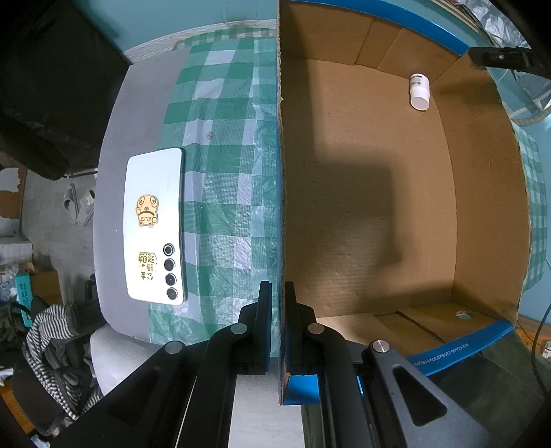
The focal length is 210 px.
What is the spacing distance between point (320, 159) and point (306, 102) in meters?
0.07

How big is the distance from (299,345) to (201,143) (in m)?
0.20

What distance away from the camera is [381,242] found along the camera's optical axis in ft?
0.62

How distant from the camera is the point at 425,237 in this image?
0.19 m

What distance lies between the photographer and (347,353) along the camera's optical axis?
6.1 cm

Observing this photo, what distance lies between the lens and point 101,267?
193 mm

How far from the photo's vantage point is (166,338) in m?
0.19

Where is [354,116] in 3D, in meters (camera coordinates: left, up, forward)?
(-0.085, 0.122, 0.189)

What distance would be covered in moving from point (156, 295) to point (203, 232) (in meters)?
0.09

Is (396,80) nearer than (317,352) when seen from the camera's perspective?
No

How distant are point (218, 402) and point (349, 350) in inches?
1.83

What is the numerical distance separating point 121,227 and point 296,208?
192 millimetres

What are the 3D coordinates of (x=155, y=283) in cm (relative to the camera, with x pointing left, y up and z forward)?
(12.1, -5.3, 18.7)

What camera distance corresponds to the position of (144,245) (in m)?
0.19

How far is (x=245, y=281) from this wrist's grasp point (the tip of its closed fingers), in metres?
0.07

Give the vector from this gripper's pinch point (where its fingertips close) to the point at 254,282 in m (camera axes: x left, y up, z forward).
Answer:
(0.018, -0.011, 0.059)

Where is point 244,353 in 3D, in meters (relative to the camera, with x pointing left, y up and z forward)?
(0.011, -0.046, 0.069)

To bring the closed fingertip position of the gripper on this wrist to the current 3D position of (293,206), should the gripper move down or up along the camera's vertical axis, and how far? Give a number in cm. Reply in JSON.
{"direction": "up", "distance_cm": 5.8}

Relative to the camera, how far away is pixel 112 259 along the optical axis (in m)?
0.19

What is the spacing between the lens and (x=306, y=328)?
0.259ft

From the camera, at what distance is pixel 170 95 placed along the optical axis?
0.630 feet

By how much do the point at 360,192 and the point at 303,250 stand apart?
7.8cm

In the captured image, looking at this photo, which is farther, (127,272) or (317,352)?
(127,272)

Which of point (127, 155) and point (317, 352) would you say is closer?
point (317, 352)

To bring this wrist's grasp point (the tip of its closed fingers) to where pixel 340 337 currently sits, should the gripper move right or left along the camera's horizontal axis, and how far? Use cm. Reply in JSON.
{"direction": "right", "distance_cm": 2.5}
